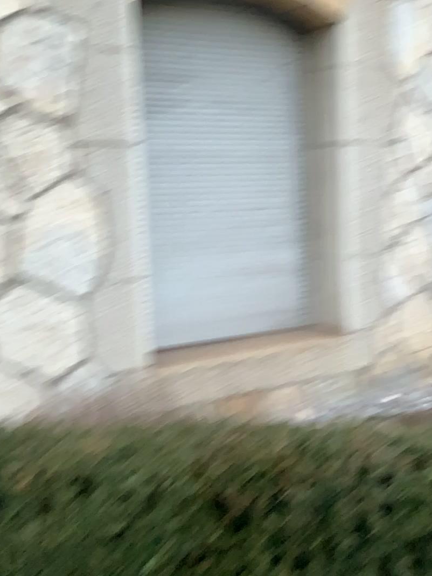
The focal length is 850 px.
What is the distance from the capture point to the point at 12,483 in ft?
6.11

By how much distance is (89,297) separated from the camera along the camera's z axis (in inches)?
166

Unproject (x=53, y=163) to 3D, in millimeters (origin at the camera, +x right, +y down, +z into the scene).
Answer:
(-755, -576, 3959)

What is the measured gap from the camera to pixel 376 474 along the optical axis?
1787mm

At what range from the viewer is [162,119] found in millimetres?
4682

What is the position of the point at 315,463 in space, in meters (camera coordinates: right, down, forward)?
(0.21, 0.37, 1.84)

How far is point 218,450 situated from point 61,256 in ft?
7.37

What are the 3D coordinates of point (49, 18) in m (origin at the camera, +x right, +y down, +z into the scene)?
(-0.77, -1.25, 3.90)

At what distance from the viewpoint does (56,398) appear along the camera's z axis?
403cm

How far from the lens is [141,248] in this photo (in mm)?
4680

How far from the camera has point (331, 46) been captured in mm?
4876

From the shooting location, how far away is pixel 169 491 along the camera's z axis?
5.75ft

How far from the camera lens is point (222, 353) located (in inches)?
192
